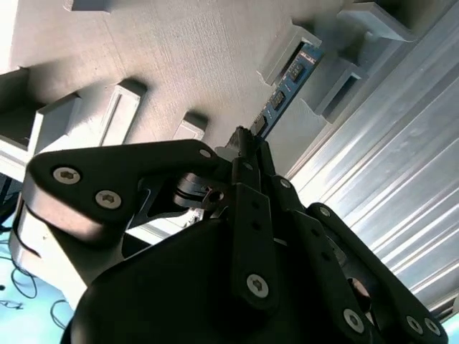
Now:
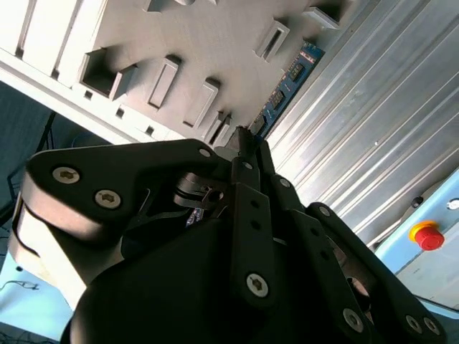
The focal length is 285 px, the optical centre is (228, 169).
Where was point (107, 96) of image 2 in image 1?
[26, 146]
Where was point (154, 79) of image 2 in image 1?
[106, 116]
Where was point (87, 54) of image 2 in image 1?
out of view
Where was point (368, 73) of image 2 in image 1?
[433, 105]
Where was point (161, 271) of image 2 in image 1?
on the gripper
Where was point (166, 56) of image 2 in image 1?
[122, 82]
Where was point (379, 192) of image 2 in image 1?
[430, 260]
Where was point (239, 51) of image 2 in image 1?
[237, 73]
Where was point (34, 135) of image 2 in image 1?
hidden
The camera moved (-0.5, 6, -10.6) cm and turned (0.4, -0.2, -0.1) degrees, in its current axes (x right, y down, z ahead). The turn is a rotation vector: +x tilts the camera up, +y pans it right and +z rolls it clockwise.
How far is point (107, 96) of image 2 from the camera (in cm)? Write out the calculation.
In image 1: (26, 146)
Lens distortion: small
Without the rotation = (26, 146) rotated by (-0.4, 0.2, 0.1) degrees = (28, 148)
Parallax in x = 28 - 107 = -79 px
Pixels from centre = 28 - 228 = -200 px
Depth = (focal length * move right - pixels from centre * move ahead) / parallax = (285 * (-0.5) - (-200) * (-10.6)) / (-79) = (-142.5 - 2120) / (-79) = -2262.5 / (-79) = 28.6 cm
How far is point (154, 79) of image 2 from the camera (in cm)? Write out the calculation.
In image 1: (106, 116)
Lens distortion: small
Without the rotation = (106, 116) rotated by (-0.4, 0.2, 0.1) degrees = (107, 118)
Parallax in x = 107 - 154 = -47 px
Pixels from centre = 107 - 228 = -121 px
Depth = (focal length * move right - pixels from centre * move ahead) / parallax = (285 * (-0.5) - (-121) * (-10.6)) / (-47) = (-142.5 - 1282.6) / (-47) = -1425.1 / (-47) = 30.3 cm
